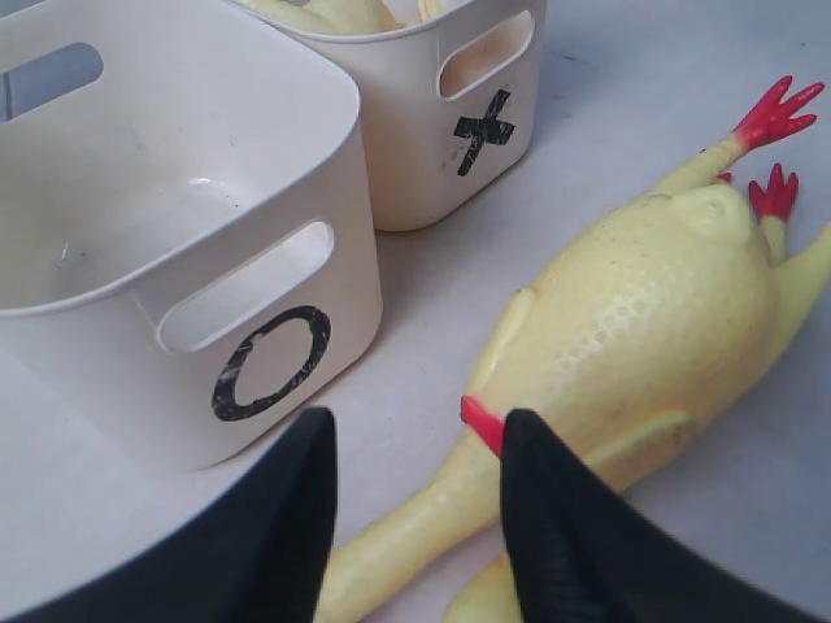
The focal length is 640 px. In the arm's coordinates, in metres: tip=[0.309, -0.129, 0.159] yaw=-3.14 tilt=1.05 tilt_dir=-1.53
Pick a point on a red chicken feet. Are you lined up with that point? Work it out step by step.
Red chicken feet: pixel (769, 122)
Where the gripper would land if lowered straight down: below the image
Offset right in the image ≈ 0.158 m
Offset up in the image ≈ 0.197 m
Image right, in the arm's axes = (cos(yaw), sin(yaw)) = (cos(-3.14), sin(-3.14)) = (-1.000, -0.002)
Image up, in the arm's axes = (-sin(yaw), cos(yaw)) = (0.002, -1.000)
Move = offset right * image right + offset up * image up = 0.158 * (-1.000, -0.002) + 0.197 * (0.002, -1.000) = (-0.158, -0.197) m
Goal = tip + move = (0.309, -0.129) + (-0.158, -0.197) = (0.151, -0.326) m
Length of the move = sqrt((-0.158)^2 + (-0.197)^2) = 0.253 m
Lined up (within 0.02 m)? 0.253 >= 0.02, so no
